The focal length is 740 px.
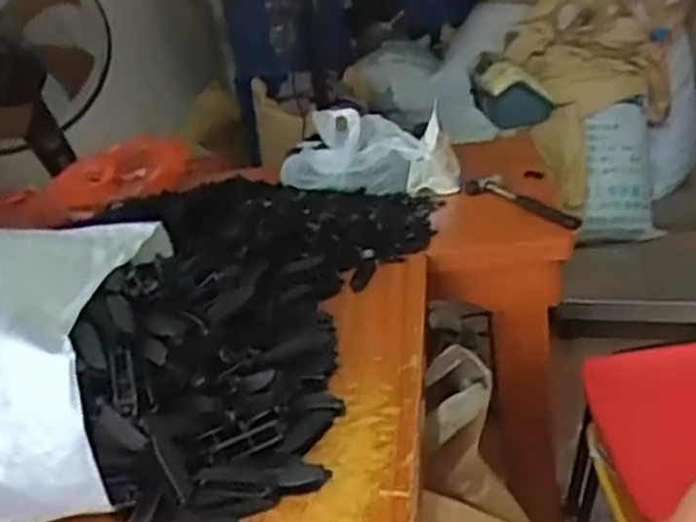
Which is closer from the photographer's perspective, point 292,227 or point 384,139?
point 292,227

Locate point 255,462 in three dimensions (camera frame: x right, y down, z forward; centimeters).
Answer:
(-8.0, 17.3, 63.4)

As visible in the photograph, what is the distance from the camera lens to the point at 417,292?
0.914 metres

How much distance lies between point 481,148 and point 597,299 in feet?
1.581

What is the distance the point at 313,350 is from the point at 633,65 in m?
2.054

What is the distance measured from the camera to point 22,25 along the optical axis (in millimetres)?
1419

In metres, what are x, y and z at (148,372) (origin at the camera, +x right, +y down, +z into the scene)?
(-0.182, 0.102, 0.676)

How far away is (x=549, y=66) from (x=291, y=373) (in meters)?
1.910

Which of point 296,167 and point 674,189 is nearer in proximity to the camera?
point 296,167

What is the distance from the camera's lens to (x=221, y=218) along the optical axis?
1.173m

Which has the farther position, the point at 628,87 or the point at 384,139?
the point at 628,87

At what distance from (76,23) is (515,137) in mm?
955

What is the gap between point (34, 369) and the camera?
0.572 meters

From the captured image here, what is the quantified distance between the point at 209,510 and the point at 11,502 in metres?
0.153

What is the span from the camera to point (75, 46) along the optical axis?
4.900 ft

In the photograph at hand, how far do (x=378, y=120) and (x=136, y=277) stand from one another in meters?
0.585

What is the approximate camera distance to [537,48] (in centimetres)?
258.1

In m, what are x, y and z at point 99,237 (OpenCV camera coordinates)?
(-0.277, -0.026, 0.826)

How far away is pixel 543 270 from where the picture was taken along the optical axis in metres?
1.000

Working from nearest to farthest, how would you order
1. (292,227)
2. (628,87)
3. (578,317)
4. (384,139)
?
1. (292,227)
2. (384,139)
3. (578,317)
4. (628,87)

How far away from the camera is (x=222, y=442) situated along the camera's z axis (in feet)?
2.163

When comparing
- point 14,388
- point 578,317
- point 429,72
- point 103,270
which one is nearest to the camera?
point 14,388

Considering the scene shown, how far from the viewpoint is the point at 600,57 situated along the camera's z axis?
2512 millimetres
